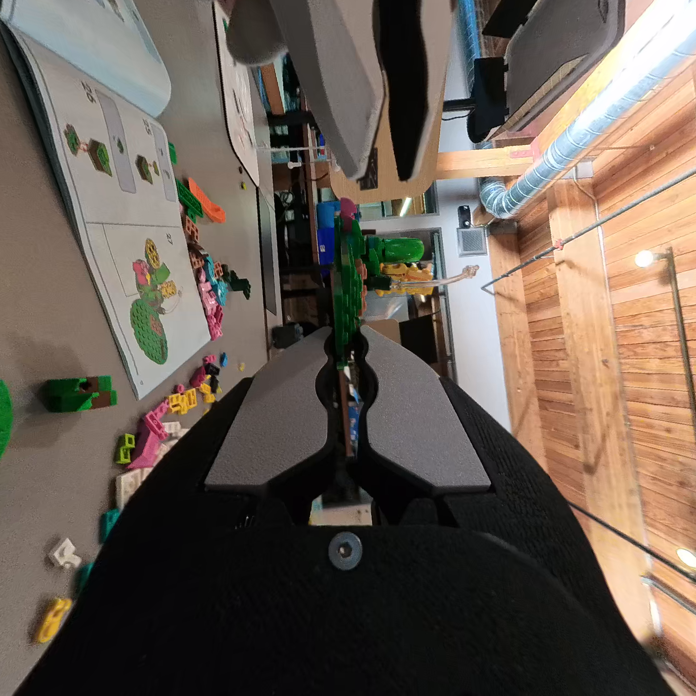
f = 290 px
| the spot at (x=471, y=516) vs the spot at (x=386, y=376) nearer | The spot at (x=471, y=516). |
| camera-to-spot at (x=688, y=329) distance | 218.2 centimeters. |
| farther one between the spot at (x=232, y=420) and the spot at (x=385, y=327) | The spot at (x=385, y=327). |
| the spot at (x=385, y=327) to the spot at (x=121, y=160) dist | 169.6 centimeters. |
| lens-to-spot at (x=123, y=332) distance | 19.1 centimeters. |
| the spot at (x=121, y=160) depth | 19.8 centimeters. |
